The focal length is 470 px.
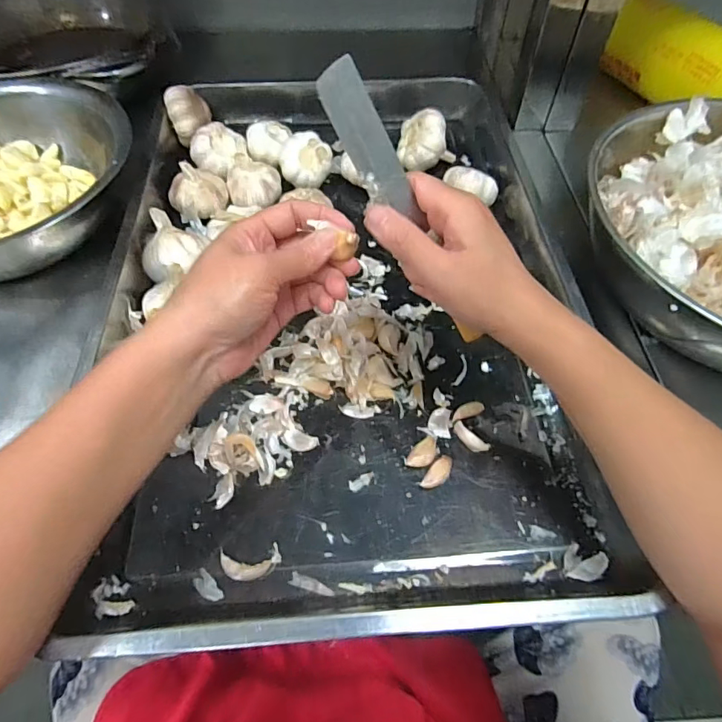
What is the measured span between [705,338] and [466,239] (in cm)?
23.1

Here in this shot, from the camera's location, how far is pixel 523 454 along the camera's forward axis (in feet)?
1.181

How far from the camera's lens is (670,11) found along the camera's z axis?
0.589 m

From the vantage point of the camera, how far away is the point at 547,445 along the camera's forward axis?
14.32 inches

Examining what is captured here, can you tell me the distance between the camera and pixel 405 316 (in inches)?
16.96

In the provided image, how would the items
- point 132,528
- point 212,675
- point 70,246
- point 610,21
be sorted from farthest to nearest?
1. point 212,675
2. point 610,21
3. point 70,246
4. point 132,528

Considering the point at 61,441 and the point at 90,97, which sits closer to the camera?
the point at 61,441

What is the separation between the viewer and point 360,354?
1.289 ft

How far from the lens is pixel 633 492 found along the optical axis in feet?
0.853

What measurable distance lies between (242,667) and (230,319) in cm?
55.3

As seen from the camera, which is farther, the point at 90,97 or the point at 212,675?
the point at 212,675

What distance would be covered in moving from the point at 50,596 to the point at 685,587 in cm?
32.8

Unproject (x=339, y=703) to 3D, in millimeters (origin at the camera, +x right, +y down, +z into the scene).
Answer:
(-26, 405, 553)

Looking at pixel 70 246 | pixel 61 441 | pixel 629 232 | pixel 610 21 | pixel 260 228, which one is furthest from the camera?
pixel 610 21

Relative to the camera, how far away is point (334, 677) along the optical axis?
0.594 metres

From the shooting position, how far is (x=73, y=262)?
47.3 centimetres

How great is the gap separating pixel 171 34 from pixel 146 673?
0.830 m

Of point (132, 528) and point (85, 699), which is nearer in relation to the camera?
point (132, 528)

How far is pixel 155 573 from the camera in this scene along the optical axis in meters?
0.308

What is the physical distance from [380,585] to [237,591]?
93 millimetres

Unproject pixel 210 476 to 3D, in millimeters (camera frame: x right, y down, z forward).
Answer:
(-110, 84, 341)

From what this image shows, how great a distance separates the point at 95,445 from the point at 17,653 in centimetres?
10.3

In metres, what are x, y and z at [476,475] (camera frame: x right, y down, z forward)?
(0.087, 0.086, 0.351)
